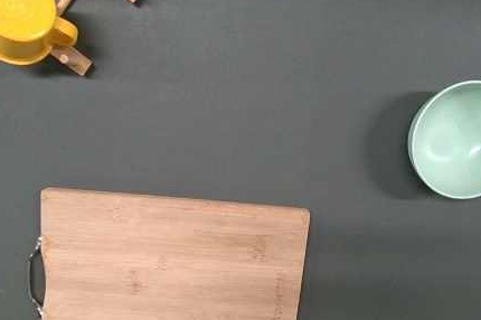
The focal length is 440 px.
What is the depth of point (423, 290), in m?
0.59
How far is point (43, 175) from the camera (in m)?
0.53
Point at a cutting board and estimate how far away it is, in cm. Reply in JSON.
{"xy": [167, 283], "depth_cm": 55.9}
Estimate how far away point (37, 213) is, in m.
0.54
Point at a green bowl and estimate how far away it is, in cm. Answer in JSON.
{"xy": [468, 132], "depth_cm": 53.6}
